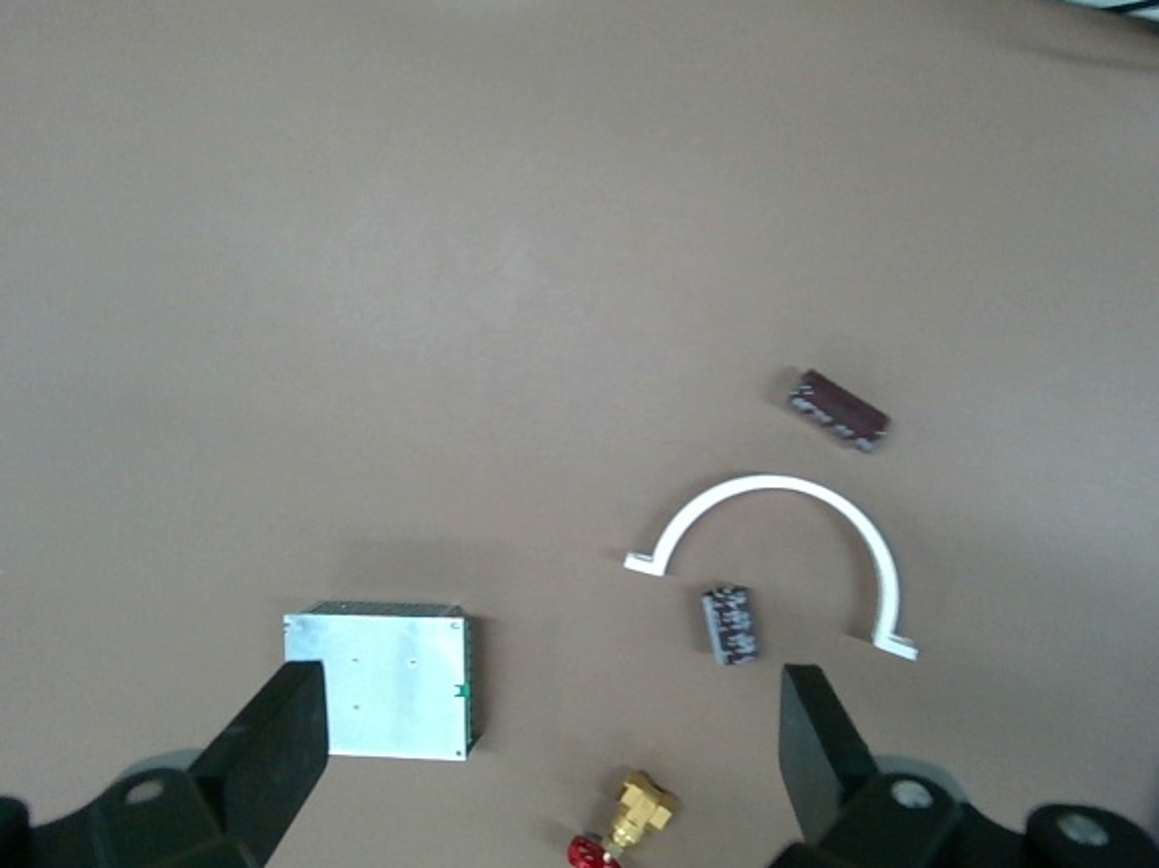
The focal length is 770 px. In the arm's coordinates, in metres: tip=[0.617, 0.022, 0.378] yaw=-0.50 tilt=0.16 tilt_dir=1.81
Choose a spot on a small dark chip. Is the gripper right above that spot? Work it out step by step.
Small dark chip: pixel (819, 397)
Going straight down, the gripper lands at: (647, 517)
Gap right in the picture ≈ 0.117 m
Gap up in the picture ≈ 0.081 m
Picture right, in the arm's axes = (cos(yaw), sin(yaw)) = (cos(-0.50), sin(-0.50)) = (0.878, -0.479)
Picture up, in the arm's axes = (-sin(yaw), cos(yaw)) = (0.479, 0.878)
Move = gap right · picture right + gap up · picture up = 0.117 · (0.878, -0.479) + 0.081 · (0.479, 0.878) = (0.142, 0.015) m
New position = tip + move = (0.617, 0.022) + (0.142, 0.015) = (0.759, 0.037) m
Length of the move = √(0.142² + 0.015²) = 0.143 m
Lined up (within 0.02 m)? 0.143 ≥ 0.02, so no
